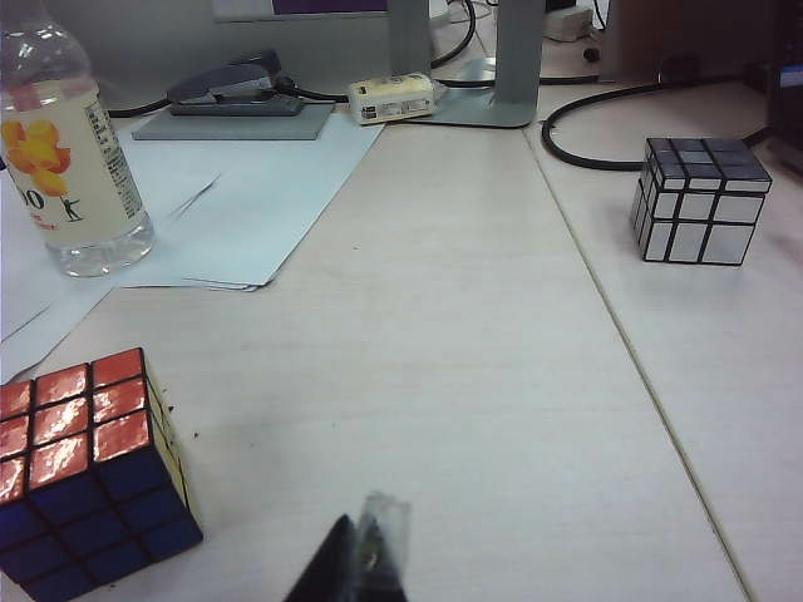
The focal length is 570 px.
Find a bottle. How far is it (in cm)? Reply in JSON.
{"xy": [63, 153], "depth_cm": 32.1}
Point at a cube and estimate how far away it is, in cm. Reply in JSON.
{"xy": [700, 188], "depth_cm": 31.9}
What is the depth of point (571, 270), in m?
0.348
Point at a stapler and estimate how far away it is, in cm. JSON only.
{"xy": [239, 88], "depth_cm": 57.0}
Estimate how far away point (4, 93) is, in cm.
29.7
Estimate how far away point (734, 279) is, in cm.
33.3
